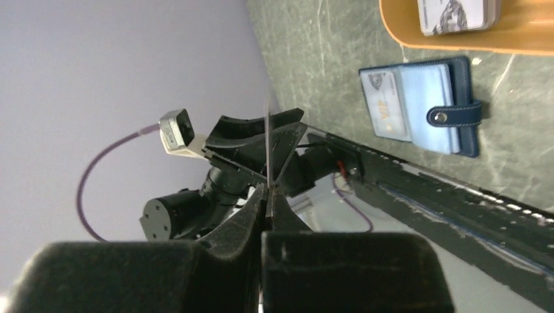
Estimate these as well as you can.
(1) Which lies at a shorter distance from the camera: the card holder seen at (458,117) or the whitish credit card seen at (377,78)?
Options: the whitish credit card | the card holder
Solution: the card holder
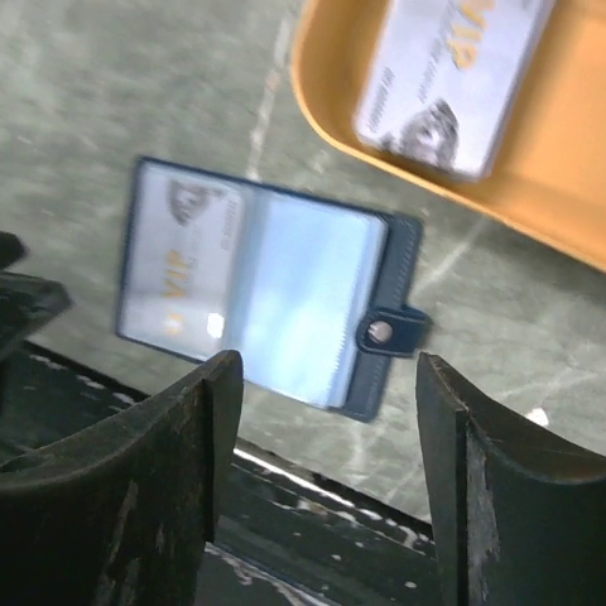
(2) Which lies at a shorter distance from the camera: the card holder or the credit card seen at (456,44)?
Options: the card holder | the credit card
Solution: the credit card
